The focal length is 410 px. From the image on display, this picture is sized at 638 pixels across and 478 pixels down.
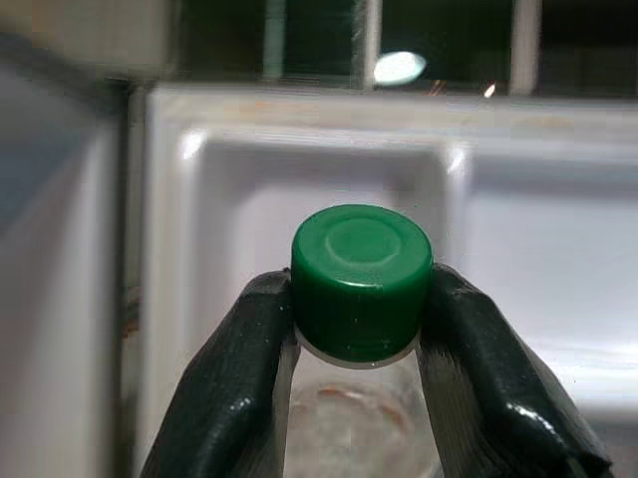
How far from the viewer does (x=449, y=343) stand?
0.073 meters

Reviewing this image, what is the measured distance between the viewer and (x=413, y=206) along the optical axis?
26.4 centimetres

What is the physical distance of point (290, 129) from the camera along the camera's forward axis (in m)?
0.262

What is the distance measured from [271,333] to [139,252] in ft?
0.801

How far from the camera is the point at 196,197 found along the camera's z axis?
256 millimetres

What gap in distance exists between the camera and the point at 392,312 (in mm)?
79

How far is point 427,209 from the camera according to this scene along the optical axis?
0.835 ft

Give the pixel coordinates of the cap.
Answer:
[361,280]

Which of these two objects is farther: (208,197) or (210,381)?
(208,197)

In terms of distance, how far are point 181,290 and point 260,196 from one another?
0.079 meters

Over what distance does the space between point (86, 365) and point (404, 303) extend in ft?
0.969

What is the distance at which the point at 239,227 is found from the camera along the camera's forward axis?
0.853 ft

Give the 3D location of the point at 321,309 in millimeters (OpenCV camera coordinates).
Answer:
(0, 14, 80)

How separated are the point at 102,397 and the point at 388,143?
269 millimetres

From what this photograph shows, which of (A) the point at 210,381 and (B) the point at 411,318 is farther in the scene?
(B) the point at 411,318

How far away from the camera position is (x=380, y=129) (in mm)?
258

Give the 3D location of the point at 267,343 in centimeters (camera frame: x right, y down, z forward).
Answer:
(-0.9, 1.7, 6.8)

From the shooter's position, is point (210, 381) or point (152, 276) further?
point (152, 276)
